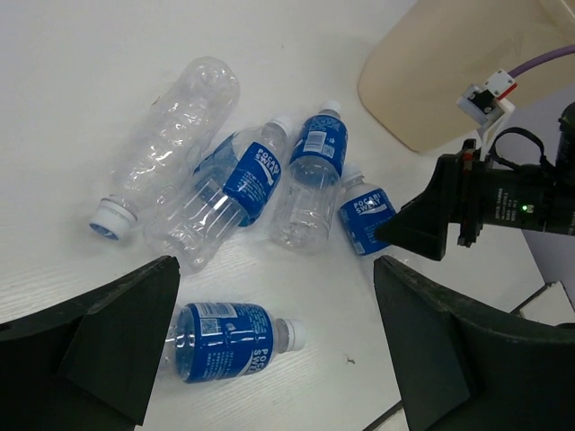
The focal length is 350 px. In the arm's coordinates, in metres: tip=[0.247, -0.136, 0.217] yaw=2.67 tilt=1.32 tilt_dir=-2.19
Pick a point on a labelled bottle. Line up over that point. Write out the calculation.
Labelled bottle: pixel (220, 340)
Spot straight below the gripper: (168, 315)
Error right in the image: about 0.029 m
Error up in the image: about -0.024 m
Image right, in the arm's axes = (cos(yaw), sin(yaw)) = (cos(2.67), sin(2.67)) = (-0.891, 0.454)
Image up, in the arm's axes = (-sin(yaw), cos(yaw)) = (-0.454, -0.891)
Move = error right * image right + error up * image up = 0.029 * (-0.891, 0.454) + (-0.024) * (-0.454, -0.891) = (-0.015, 0.035) m
Goal = tip + move = (0.247, -0.136) + (-0.015, 0.035) = (0.232, -0.101) m
Length of the move = sqrt((-0.015)^2 + 0.035^2) = 0.038 m
Already lined up (within 0.02 m)? 0.038 >= 0.02, so no
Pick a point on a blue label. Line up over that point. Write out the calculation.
Blue label: pixel (368, 211)
Spot straight below the gripper: (168, 315)
Error right in the image: about 0.207 m
Error up in the image: about 0.128 m
Image right, in the arm's axes = (cos(yaw), sin(yaw)) = (cos(2.67), sin(2.67)) = (-0.891, 0.454)
Image up, in the arm's axes = (-sin(yaw), cos(yaw)) = (-0.454, -0.891)
Move = error right * image right + error up * image up = 0.207 * (-0.891, 0.454) + 0.128 * (-0.454, -0.891) = (-0.243, -0.020) m
Goal = tip + move = (0.247, -0.136) + (-0.243, -0.020) = (0.004, -0.156) m
Length of the move = sqrt((-0.243)^2 + (-0.020)^2) = 0.244 m
Already lined up (within 0.02 m)? 0.244 >= 0.02, so no
